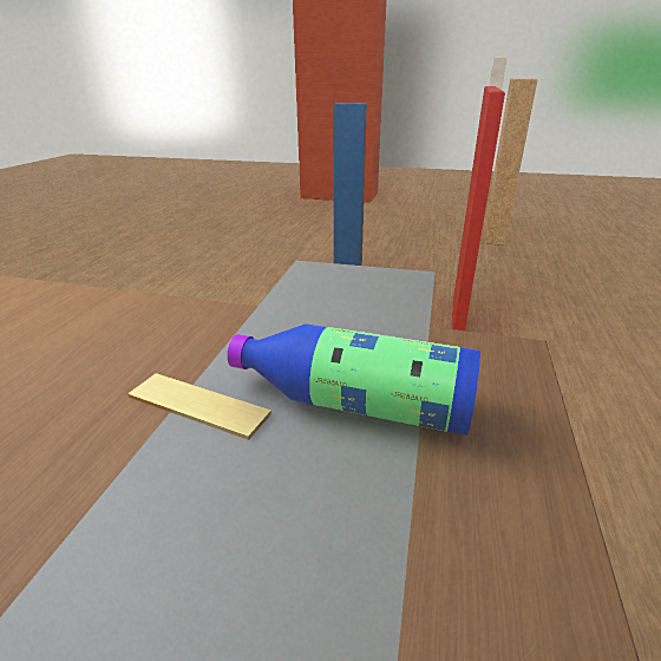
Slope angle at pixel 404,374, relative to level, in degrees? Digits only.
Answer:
47
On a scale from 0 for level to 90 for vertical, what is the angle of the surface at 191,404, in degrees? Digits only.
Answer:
0
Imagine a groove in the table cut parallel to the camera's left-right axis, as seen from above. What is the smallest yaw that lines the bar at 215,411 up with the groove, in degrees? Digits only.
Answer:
25
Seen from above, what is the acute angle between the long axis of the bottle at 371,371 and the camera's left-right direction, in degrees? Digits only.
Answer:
18
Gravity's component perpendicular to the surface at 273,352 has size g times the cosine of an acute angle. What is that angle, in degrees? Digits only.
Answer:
50
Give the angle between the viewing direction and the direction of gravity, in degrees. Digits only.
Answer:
60
